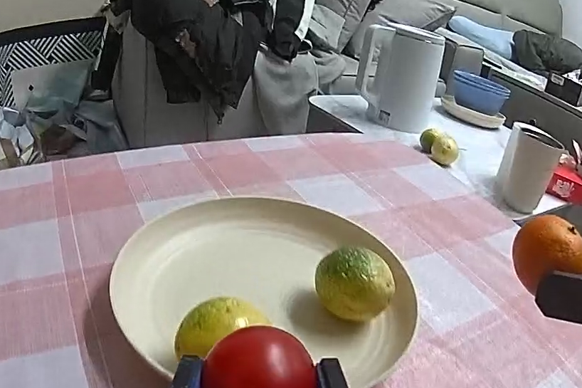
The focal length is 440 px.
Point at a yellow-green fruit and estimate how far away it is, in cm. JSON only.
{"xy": [351, 280], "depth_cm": 25.9}
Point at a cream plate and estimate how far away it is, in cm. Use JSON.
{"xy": [257, 250], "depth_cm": 33.4}
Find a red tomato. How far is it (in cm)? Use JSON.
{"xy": [261, 379], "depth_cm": 10.6}
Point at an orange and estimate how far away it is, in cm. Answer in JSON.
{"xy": [549, 244], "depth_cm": 15.4}
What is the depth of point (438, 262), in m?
0.357
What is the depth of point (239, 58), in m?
1.078
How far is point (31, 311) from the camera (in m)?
0.264
